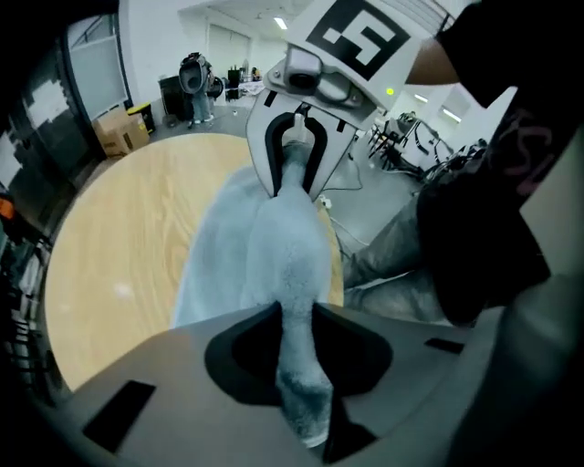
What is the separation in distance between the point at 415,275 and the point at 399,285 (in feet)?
0.184

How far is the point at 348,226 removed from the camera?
117.3 centimetres

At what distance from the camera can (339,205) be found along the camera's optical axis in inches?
49.86

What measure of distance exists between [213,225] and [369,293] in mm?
515

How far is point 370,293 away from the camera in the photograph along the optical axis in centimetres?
42.5

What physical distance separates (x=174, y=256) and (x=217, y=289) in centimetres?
6.9

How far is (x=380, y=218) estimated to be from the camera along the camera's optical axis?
1.342 meters

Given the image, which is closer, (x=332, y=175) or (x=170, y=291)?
(x=170, y=291)

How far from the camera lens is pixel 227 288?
0.135m

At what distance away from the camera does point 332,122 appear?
0.099 meters

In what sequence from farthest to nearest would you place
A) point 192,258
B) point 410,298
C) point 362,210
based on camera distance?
point 362,210 > point 410,298 > point 192,258

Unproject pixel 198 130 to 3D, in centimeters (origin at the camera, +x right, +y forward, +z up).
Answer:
(-139.7, 151.6, 156.8)

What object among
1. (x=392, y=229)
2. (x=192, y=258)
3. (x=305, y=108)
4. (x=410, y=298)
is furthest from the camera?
(x=392, y=229)

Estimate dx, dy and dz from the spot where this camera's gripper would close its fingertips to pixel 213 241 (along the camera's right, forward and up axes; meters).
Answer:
(-0.098, 0.036, 0.047)

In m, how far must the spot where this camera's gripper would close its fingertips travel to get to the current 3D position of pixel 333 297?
0.060

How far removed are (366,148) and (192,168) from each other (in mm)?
3013

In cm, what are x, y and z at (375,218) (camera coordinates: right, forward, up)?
(88.5, 132.1, 18.2)

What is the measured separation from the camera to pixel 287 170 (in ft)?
0.493

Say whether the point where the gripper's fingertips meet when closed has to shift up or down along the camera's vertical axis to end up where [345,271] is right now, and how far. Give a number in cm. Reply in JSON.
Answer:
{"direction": "down", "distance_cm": 13.8}

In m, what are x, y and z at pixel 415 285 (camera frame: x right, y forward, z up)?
(0.326, 0.278, -0.131)

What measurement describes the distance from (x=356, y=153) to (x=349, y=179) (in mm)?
871

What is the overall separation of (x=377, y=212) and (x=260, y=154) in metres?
1.595

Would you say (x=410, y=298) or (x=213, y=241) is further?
(x=410, y=298)

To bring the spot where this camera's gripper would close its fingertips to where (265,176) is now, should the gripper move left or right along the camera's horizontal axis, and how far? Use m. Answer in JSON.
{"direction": "left", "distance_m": 0.036}

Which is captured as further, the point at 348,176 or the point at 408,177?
the point at 408,177

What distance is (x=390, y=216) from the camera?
1402mm

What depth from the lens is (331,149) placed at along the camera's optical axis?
114 mm
